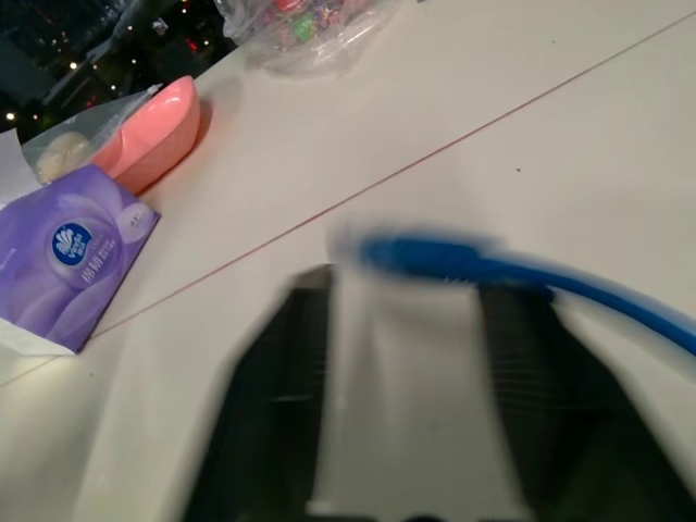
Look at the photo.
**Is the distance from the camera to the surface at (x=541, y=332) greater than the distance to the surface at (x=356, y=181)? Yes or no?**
no

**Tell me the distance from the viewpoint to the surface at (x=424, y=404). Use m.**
~0.128 metres

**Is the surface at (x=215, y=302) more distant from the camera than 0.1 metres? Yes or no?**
yes

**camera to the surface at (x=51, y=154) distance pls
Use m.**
~0.478 metres

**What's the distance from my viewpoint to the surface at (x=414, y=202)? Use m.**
~0.193 metres

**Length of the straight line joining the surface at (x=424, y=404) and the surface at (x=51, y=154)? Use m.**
~0.522 metres

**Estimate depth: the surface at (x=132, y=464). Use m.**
~0.185 metres

